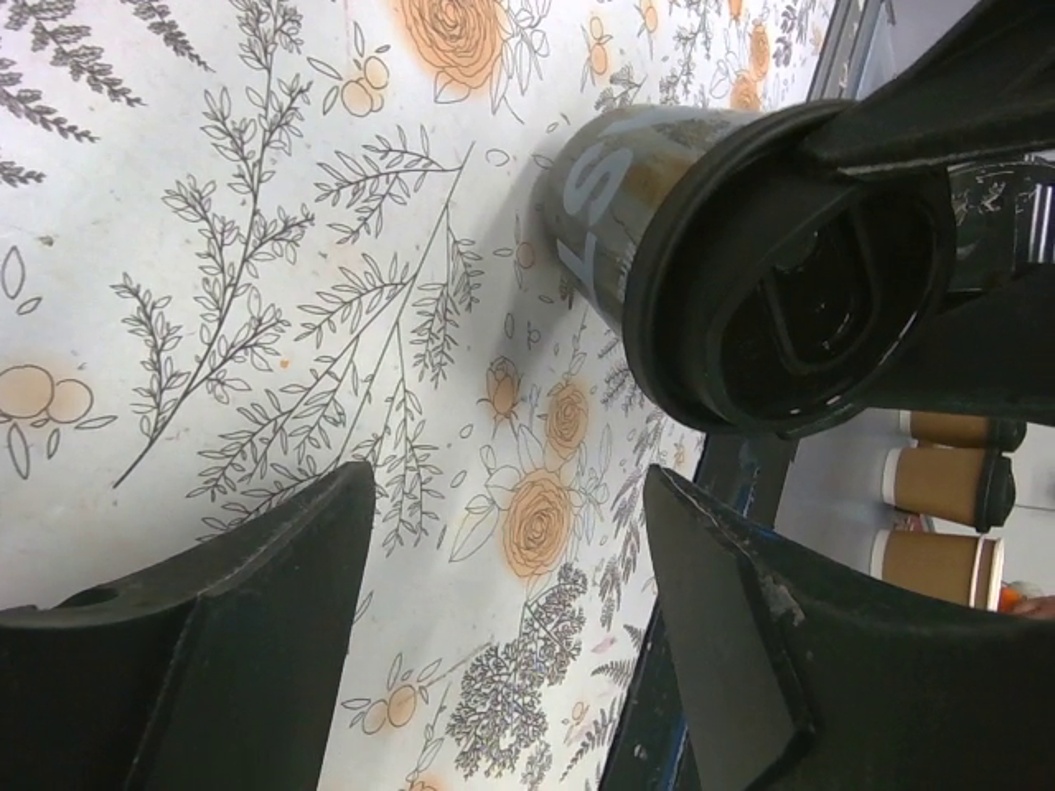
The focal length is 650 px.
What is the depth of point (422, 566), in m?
0.200
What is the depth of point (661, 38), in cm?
28.2
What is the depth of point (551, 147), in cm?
23.1
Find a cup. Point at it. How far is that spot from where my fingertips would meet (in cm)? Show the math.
Where the fingertips would meet: at (508, 479), depth ≈ 14.9 cm
Cup: at (958, 485), depth ≈ 63.7 cm
Forward = object depth − fingertip depth = 63.7 − 14.9 = 48.8 cm
Right of the fingertips ≈ 44.4 cm
Down from the fingertips ≈ 6.6 cm
Straight-line distance = √(forward² + right² + down²) = √(48.8² + 44.4² + 6.6²) = 66.3 cm
